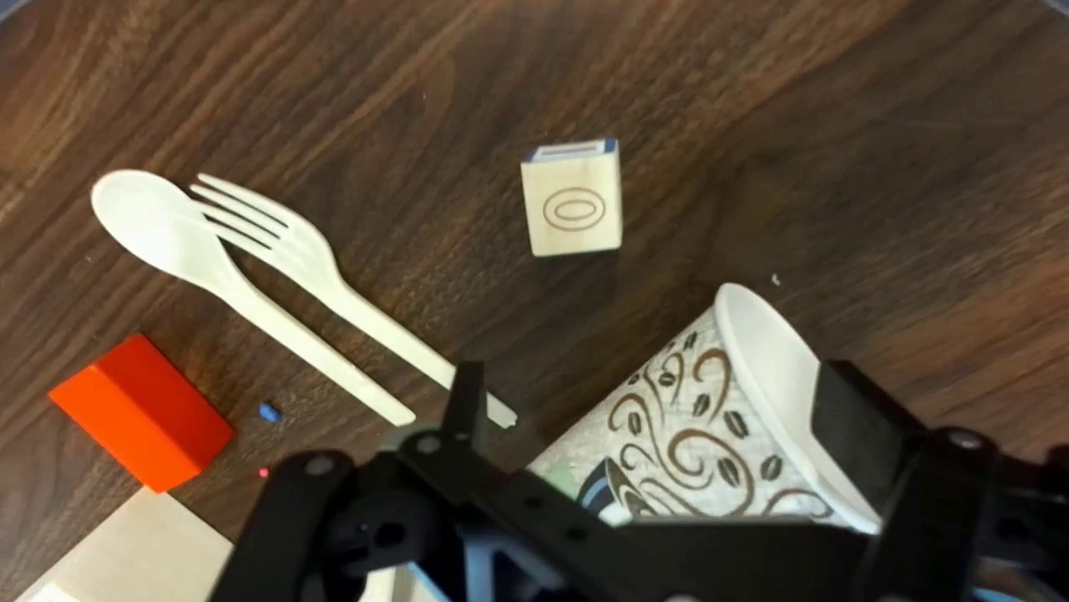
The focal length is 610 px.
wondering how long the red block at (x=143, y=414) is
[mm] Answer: It measures roughly 60 millimeters.
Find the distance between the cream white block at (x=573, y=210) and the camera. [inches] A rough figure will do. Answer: Looks like 8 inches.
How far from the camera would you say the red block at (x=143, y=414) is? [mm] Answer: It's about 250 millimeters away.
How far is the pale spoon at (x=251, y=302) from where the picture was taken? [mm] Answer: 245 millimeters, roughly.
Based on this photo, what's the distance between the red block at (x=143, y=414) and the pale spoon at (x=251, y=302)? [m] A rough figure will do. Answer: Close to 0.07 meters.
